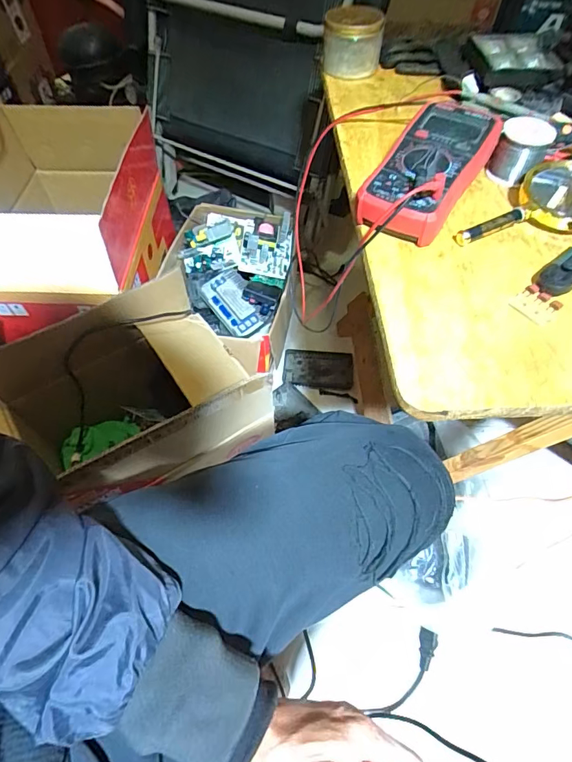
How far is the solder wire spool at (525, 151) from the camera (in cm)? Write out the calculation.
Endpoints: (535, 117), (506, 187)
Real size: about 8.5 cm
Apparent size = sqrt((535 - 506)^2 + (187 - 117)^2) = 76 px
Focal length: about 440 px
Depth = focal length * real size / apparent size = 440 * 8.5 / 76 = 49.2 cm
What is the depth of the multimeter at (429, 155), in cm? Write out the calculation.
Endpoints: (475, 107), (388, 233)
Real size: about 16.0 cm
Apparent size = sqrt((475 - 388)^2 + (233 - 107)^2) = 153 px
Depth = focal length * real size / apparent size = 440 * 16.0 / 153 = 46.0 cm
